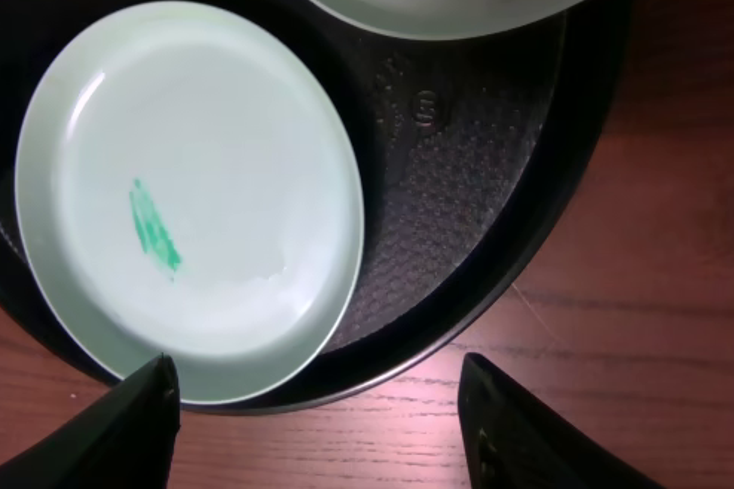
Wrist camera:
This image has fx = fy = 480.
Would the jaws have to travel up or down in the wrist-cam image to be aimed directly at the round black tray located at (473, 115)? -> Camera frame says up.
In which direction and by how much should the end effector translate sideways to align with the round black tray? -> It comes to 6.3 cm right.
What's the straight-line gap from fingertip to the plate located at (189, 192)? -> I'd put it at 16.0 cm.
Along the approach vector, what's the offset from the TCP to the round black tray? -> 11.9 cm in the pointing direction.
